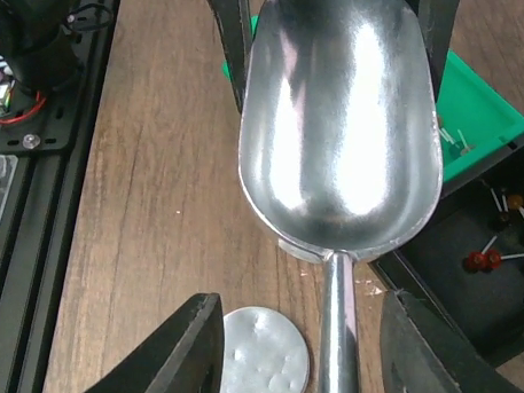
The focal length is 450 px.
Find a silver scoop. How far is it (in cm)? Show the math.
Location: (341, 155)
Endpoints: (253, 209), (433, 209)
Span in pixels = 433 − 253 = 180 px
True span ≈ 4.9 cm
Distance from the camera = focal length × true span ÷ span in pixels = 450 × 4.9 ÷ 180 = 12.2 cm
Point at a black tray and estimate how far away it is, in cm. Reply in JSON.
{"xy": [482, 304], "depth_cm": 37.6}
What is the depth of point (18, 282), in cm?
36.9
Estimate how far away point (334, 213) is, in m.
0.12
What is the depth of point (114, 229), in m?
0.40
